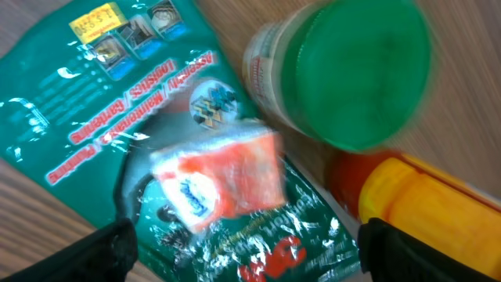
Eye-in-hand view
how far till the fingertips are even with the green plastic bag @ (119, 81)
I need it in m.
The approach-axis offset between the TCP and the green plastic bag @ (119, 81) is 0.07 m.
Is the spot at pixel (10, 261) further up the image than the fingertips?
No.
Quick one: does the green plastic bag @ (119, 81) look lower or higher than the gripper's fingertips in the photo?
In the photo, the green plastic bag @ (119, 81) appears higher than the gripper's fingertips.
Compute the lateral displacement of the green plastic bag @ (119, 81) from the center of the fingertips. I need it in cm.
Measured left/right from the fingertips, the green plastic bag @ (119, 81) sits 7 cm left.
